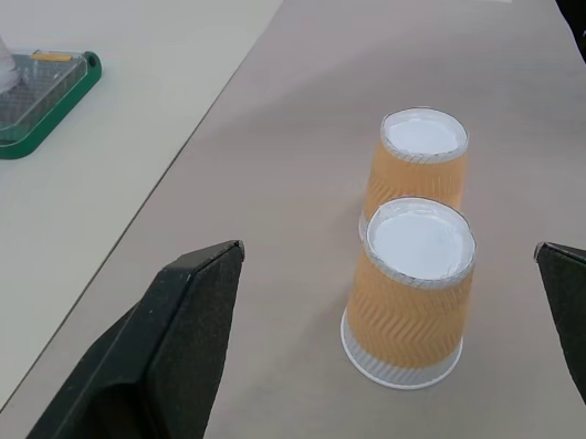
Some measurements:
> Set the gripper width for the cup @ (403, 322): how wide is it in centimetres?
The cup @ (403, 322): about 5.4cm.
